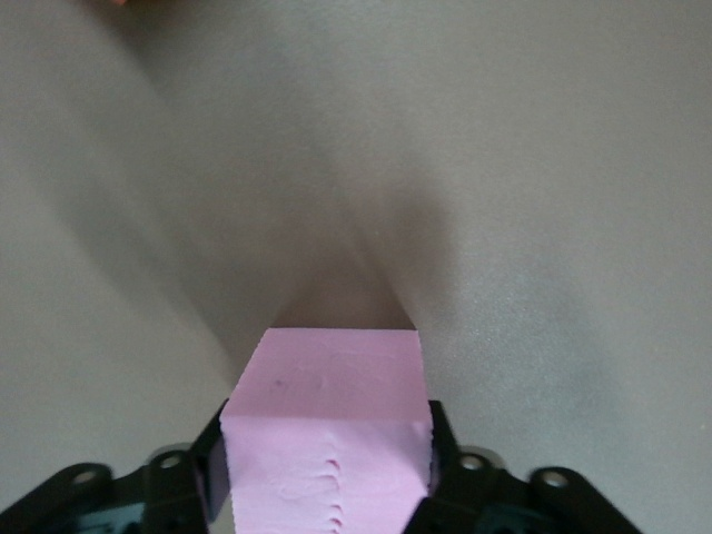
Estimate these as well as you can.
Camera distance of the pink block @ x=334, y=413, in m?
0.125 meters.
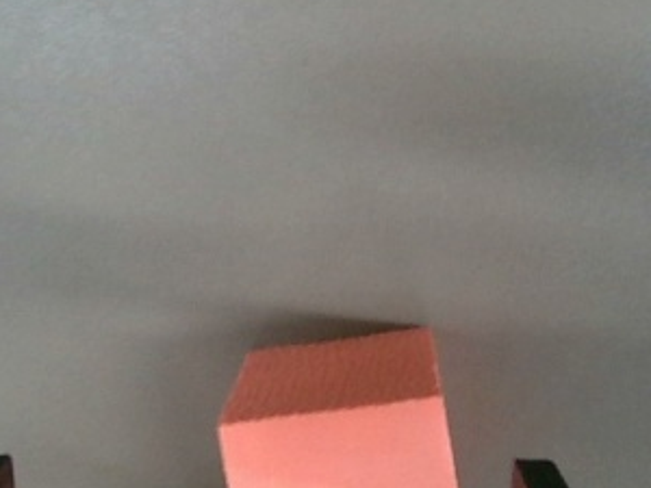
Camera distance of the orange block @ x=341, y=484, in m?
0.224 meters.
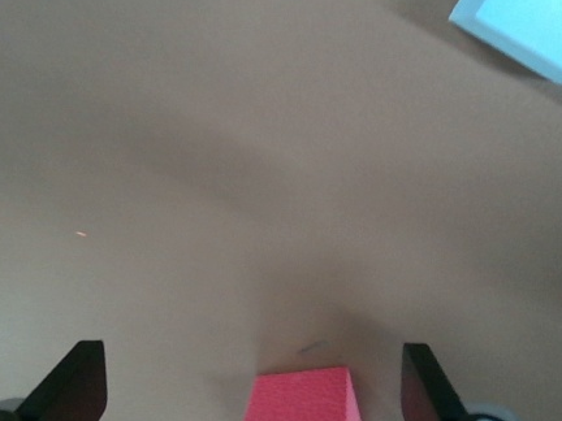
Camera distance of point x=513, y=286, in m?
0.278 meters.
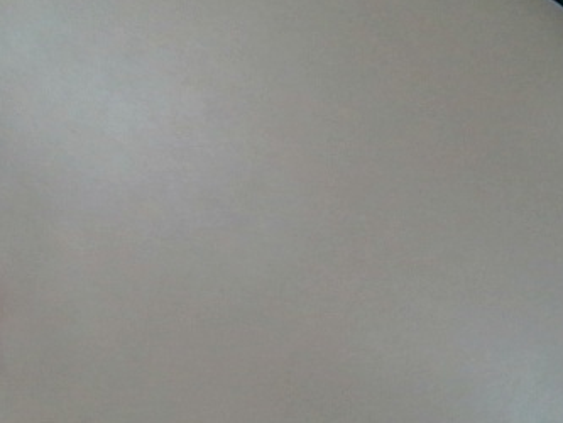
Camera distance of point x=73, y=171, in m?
0.497 meters.
